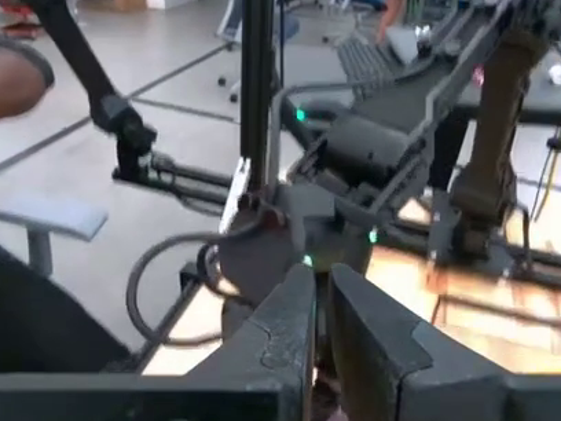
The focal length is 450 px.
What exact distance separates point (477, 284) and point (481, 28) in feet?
1.377

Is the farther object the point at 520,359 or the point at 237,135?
the point at 237,135

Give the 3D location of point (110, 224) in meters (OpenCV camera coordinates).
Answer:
(-0.795, 0.067, 2.101)

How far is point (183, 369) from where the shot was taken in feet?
1.718

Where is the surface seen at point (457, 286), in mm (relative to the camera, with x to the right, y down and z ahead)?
(262, 113, 662)

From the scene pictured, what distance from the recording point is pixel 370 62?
1.235 metres

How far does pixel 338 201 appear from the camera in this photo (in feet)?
1.005

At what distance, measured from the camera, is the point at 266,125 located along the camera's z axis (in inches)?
26.92

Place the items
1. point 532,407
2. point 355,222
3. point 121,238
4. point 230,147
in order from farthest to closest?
point 230,147
point 121,238
point 355,222
point 532,407

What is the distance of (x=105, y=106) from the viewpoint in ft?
2.309

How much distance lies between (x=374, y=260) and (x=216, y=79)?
333.0 cm

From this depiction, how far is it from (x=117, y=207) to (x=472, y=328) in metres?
1.941

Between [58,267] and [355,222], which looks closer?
[355,222]

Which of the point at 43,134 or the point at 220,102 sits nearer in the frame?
the point at 43,134

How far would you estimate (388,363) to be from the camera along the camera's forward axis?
2.61 inches

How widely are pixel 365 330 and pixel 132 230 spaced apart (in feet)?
6.935

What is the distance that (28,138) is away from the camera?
270.1 centimetres

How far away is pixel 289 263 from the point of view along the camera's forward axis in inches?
10.66

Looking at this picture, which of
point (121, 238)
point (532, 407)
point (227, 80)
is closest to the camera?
point (532, 407)

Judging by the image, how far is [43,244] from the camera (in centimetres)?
108.5

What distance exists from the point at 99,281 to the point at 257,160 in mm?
1336

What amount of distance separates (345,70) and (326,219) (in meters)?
1.014

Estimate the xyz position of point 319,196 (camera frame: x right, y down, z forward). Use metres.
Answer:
(0.026, -0.010, 0.298)
